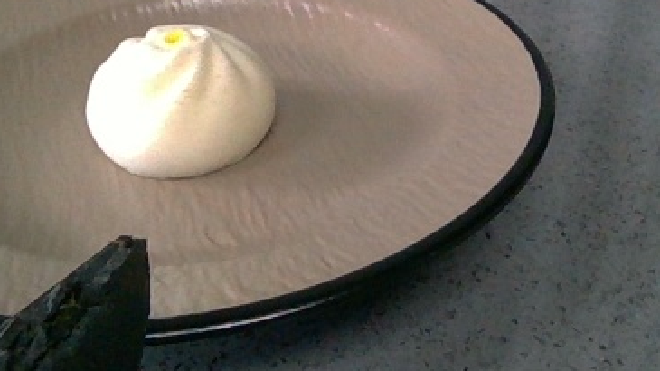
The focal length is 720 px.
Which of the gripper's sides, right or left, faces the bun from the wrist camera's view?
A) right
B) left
B
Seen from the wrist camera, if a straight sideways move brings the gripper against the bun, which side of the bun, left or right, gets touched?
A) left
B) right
B
